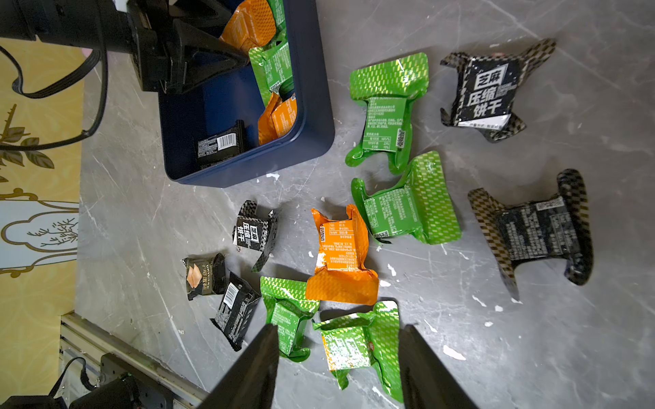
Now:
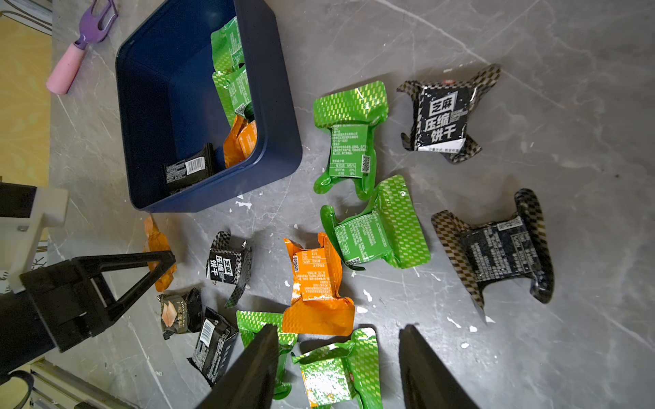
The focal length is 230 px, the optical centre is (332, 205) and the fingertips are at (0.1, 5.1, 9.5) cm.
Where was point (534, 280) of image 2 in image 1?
[569, 263]
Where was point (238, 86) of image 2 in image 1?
[274, 64]
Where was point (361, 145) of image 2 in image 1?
[398, 119]
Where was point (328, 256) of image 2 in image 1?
[355, 229]
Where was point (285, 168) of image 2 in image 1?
[318, 148]
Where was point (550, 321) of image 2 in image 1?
[581, 306]
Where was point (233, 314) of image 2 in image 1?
[257, 280]
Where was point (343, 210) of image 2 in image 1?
[372, 185]
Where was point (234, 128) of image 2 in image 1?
[269, 106]
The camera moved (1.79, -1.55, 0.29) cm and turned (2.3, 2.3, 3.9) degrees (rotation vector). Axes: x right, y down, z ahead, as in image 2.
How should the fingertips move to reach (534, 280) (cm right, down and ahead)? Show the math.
Same point in image 1: (569, 263)
Lens distortion: small
With the camera's turn undone = (569, 263) rotated by (-2.3, -2.3, -3.9) degrees = (556, 255)
Disparity in y = 255 - 280 = -25 px
Pixels from centre = 255 - 205 = 50 px
Depth = (focal length · move down - pixels from centre · move ahead) / disparity = (230 · (-1.55) - 50 · 0.29) / (-25) = (-356.5 - 14.5) / (-25) = -371 / (-25) = 14.8 cm
Right of the camera ≈ 13.0 cm
Down from the camera ≈ 4.5 cm
Offset = (right, down, depth) - fingertips = (13.0, 4.5, 14.8) - (0.1, 5.1, 9.5) = (12.9, -0.6, 5.3) cm
Is that point where the fingertips would close? no
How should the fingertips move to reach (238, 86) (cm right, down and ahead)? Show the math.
Same point in image 1: (274, 64)
Lens distortion: small
With the camera's turn undone = (274, 64) rotated by (-2.3, -2.3, -3.9) degrees = (256, 79)
Disparity in x = 256 - 238 = 18 px
Pixels from centre = 256 - 332 = -76 px
Depth = (focal length · move right - pixels from centre · move ahead) / disparity = (230 · 1.79 - (-76) · 0.29) / 18 = (411.7 - (-22.04)) / 18 = 433.74 / 18 = 24.1 cm
Right of the camera ≈ -9.8 cm
Down from the camera ≈ -11.6 cm
Offset = (right, down, depth) - fingertips = (-9.8, -11.6, 24.1) - (0.1, 5.1, 9.5) = (-9.9, -16.7, 14.6) cm
Is that point where the fingertips would close? no
